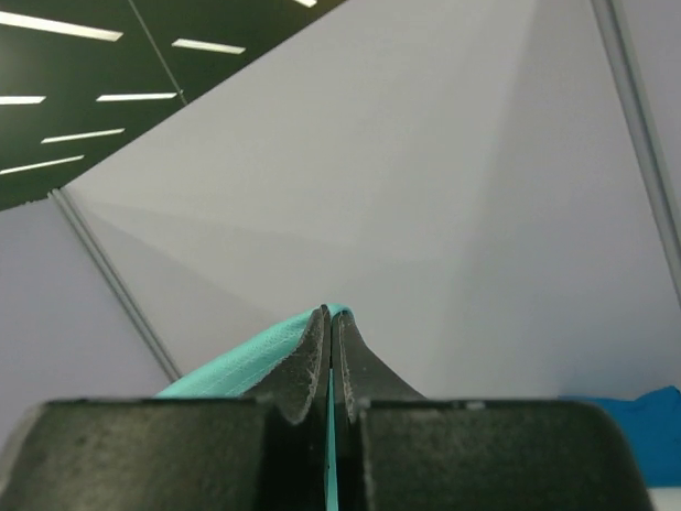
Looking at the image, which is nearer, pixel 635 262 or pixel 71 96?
pixel 635 262

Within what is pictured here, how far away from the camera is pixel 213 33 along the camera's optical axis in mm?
2096

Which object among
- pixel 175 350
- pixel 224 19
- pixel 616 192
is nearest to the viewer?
pixel 616 192

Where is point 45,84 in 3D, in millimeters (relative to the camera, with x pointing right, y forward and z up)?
(-1277, 1844, 743)

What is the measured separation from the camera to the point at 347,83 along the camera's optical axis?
812mm

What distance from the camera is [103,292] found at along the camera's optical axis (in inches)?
43.97

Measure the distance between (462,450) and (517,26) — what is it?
0.827 metres

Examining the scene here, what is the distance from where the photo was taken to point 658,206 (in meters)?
0.727

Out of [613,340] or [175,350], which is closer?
[613,340]

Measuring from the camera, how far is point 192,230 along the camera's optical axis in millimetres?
1019

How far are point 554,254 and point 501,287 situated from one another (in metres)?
0.117

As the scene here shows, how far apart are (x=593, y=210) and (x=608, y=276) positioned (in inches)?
5.26

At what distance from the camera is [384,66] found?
0.784 meters

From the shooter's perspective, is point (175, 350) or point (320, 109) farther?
point (175, 350)

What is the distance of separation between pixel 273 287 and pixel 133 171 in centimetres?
42.9

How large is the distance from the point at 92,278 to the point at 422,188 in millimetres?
866

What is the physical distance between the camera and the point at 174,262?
1067mm

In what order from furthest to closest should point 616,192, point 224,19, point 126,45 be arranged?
1. point 224,19
2. point 126,45
3. point 616,192

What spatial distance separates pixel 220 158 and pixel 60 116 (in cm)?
167.2

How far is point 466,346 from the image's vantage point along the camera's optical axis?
0.931 meters

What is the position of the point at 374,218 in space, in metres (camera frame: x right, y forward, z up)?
(0.069, 0.889, 0.076)

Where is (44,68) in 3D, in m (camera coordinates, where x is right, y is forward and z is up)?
(-1.226, 1.765, 0.774)

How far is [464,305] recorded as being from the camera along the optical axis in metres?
0.901
